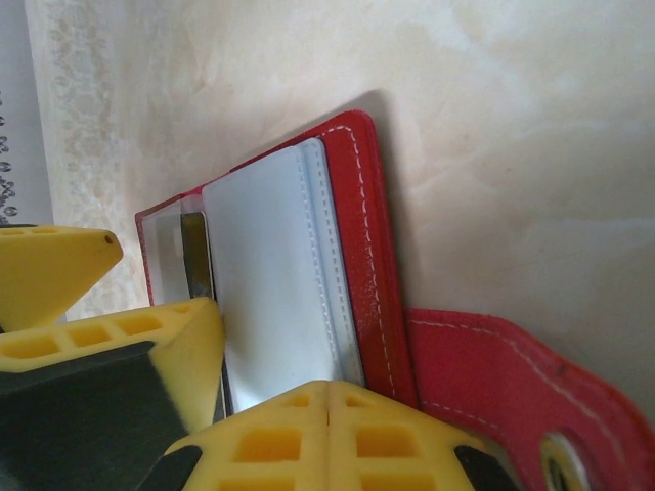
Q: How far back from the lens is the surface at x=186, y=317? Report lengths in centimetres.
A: roughly 10.7 cm
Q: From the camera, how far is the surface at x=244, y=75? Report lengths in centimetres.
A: roughly 12.0 cm
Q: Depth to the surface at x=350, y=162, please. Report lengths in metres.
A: roughly 0.084 m
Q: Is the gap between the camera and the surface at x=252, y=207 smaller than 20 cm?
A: yes
